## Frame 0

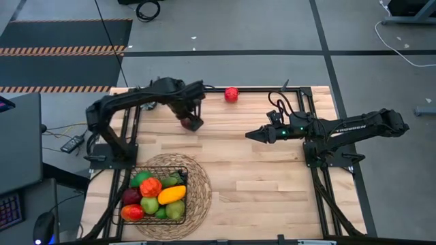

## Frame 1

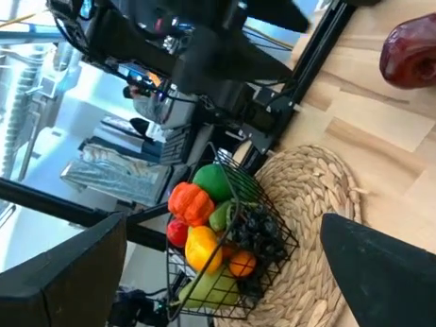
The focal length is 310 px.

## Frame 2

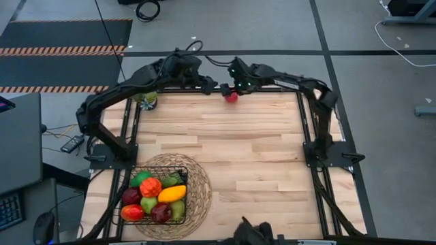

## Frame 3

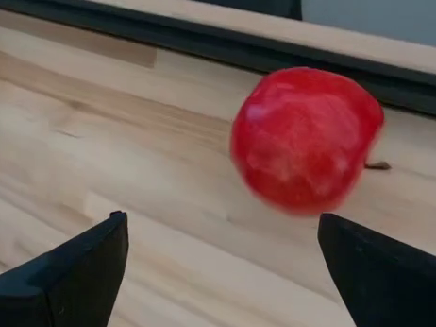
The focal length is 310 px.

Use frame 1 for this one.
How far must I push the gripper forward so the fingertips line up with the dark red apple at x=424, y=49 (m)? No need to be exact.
0.23 meters.
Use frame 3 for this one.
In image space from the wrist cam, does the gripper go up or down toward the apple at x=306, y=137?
Up.
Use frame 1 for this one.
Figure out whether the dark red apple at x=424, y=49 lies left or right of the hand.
Right.
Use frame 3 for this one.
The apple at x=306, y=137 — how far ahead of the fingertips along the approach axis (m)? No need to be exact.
0.04 meters.
